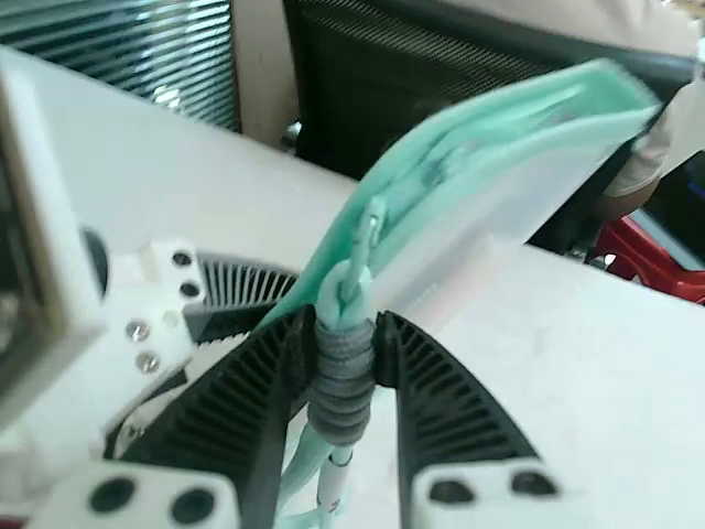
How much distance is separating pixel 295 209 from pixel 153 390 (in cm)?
35.3

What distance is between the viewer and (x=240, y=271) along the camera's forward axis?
0.156m

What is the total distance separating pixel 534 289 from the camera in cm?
44.0

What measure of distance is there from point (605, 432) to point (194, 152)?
1.426 ft

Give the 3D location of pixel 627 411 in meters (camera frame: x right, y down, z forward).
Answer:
(0.187, 0.104, 0.352)

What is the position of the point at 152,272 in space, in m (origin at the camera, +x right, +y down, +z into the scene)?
(-0.056, 0.002, 0.132)

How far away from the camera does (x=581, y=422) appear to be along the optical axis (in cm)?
33.6

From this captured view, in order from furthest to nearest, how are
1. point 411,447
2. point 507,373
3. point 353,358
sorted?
1. point 507,373
2. point 353,358
3. point 411,447

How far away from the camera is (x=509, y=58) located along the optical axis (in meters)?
0.433

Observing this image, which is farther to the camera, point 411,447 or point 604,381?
point 604,381

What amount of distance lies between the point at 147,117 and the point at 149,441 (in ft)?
1.742

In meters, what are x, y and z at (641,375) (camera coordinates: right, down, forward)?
(0.215, 0.085, 0.384)

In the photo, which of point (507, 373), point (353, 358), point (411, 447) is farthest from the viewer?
point (507, 373)

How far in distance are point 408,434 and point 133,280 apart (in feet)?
0.269

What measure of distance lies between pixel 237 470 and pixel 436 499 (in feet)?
0.105

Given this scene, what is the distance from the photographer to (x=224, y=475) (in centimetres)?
7.9

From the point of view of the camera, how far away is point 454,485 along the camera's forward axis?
0.075 metres

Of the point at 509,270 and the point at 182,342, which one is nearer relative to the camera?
the point at 182,342

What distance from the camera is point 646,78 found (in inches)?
16.51

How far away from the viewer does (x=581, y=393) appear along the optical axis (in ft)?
1.169

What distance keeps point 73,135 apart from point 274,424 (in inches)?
19.31

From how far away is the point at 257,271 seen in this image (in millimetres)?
161

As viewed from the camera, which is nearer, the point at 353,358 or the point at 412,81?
the point at 353,358
